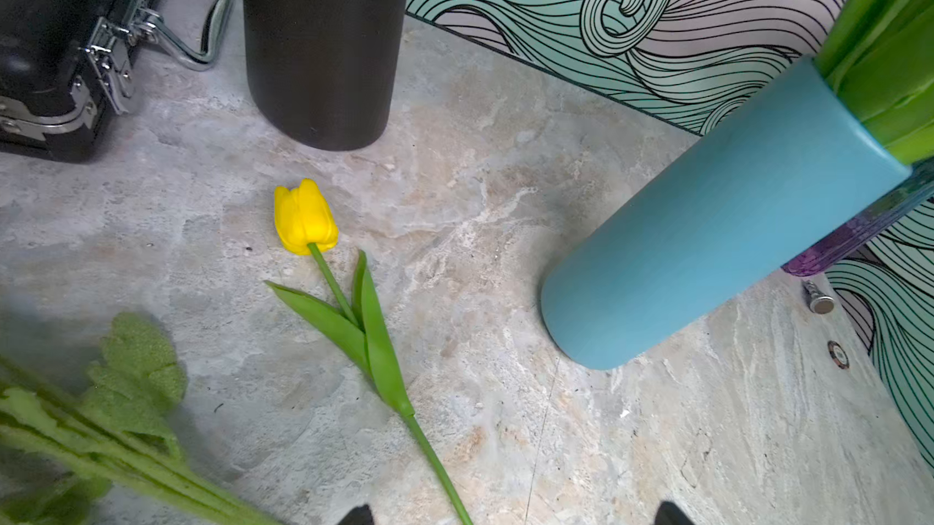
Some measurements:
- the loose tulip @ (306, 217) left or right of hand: left
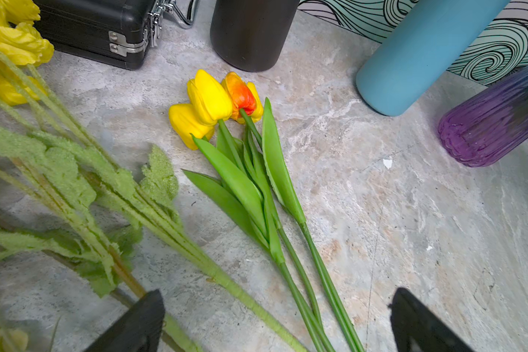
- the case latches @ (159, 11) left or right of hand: left
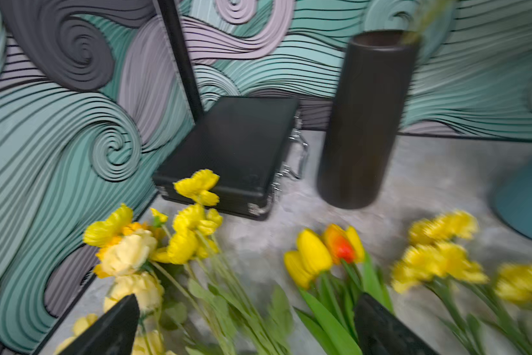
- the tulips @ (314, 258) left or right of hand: right
